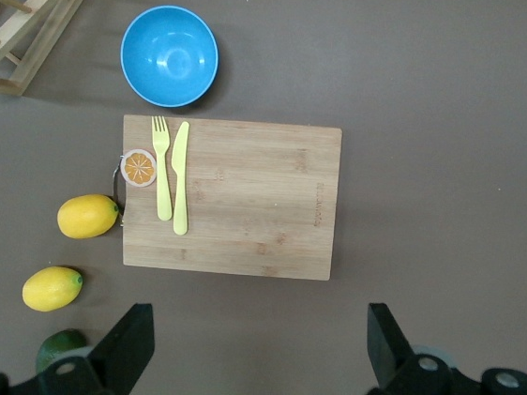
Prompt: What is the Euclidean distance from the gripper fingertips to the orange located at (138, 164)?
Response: The gap from the gripper tips to the orange located at (138, 164) is around 44.6 cm.

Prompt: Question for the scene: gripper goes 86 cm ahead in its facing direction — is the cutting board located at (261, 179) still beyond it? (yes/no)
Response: No

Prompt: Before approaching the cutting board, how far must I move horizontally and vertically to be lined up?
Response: Aiming the tool tip at the cutting board without moving forward requires 2.5 cm to the left and 2.0 cm up.

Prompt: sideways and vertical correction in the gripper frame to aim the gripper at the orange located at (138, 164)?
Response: The alignment correction needed for the orange located at (138, 164) in the gripper's own frame is 21.2 cm to the left and 4.2 cm up.

